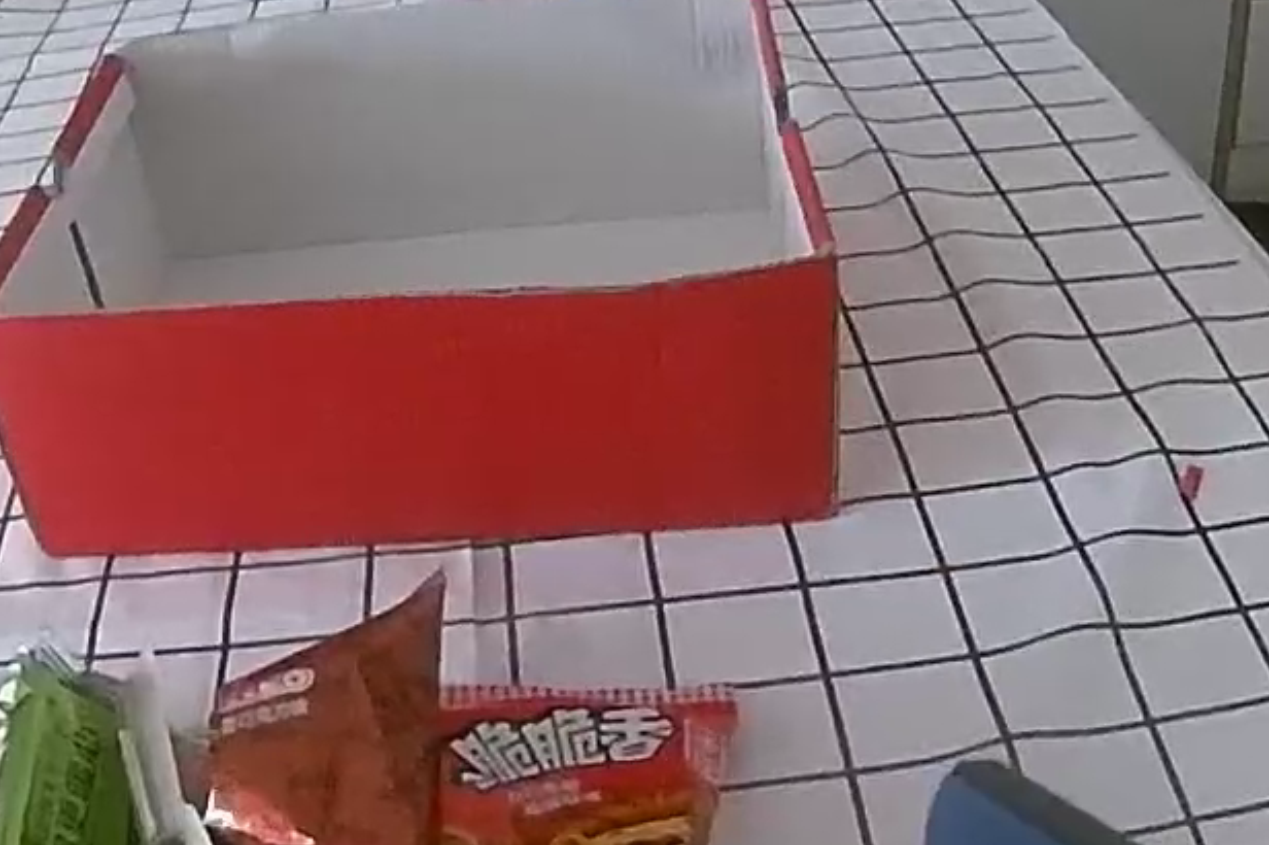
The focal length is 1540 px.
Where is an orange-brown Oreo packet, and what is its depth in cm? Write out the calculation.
Location: (326, 738)
Opposite edges: (209, 753), (435, 762)
Size in the image = √((435 − 209)² + (762 − 753)²) = 226 px
Physical size ≈ 5.7 cm
Distance = focal length × physical size / size in the image = 1540 × 5.7 / 226 = 38.8 cm
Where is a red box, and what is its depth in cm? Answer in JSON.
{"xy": [326, 365], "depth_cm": 46.0}
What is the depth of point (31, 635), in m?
0.504
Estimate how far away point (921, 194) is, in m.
0.648
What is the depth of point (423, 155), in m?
0.645
